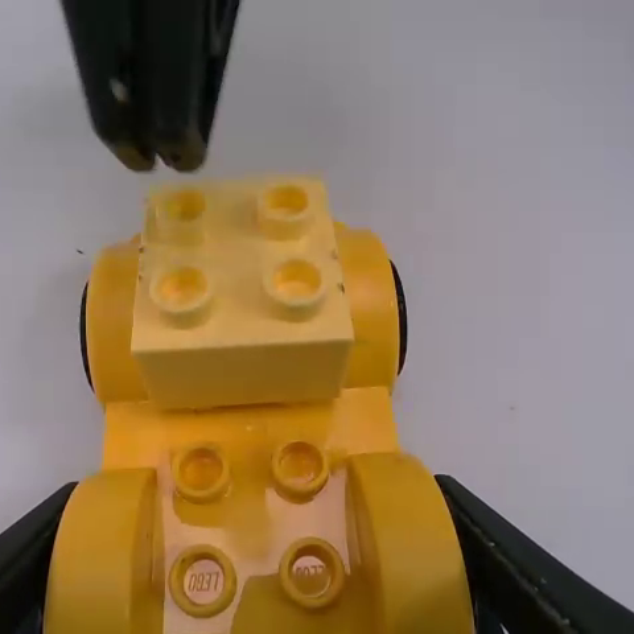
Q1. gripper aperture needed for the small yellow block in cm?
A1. 3.1

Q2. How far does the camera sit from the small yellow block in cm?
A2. 7.5

